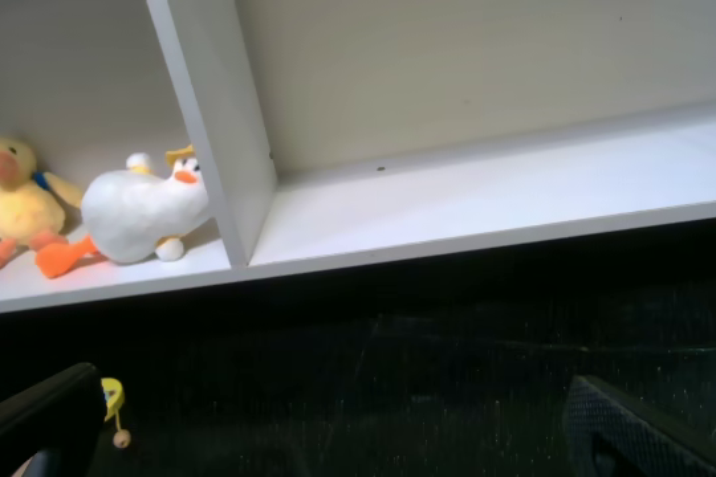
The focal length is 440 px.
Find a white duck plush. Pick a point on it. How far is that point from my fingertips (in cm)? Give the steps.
Where the fingertips would meet: at (312, 396), depth ~ 9.7 cm
White duck plush: at (143, 210), depth ~ 33.9 cm
Ahead = object depth - fingertip depth = 33.9 - 9.7 = 24.2 cm
Right of the fingertips ~ -13.1 cm
Down from the fingertips ~ -6.0 cm
Distance = sqrt(ahead**2 + right**2 + down**2) = sqrt(24.2**2 + (-13.1)**2 + (-6.0)**2) = 28.2 cm
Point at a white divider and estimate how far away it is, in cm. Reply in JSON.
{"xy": [196, 24], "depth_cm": 29.2}
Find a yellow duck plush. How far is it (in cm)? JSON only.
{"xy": [28, 213], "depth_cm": 43.0}
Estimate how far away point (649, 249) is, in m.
0.39
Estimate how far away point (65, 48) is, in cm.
42.1
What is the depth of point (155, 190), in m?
0.34
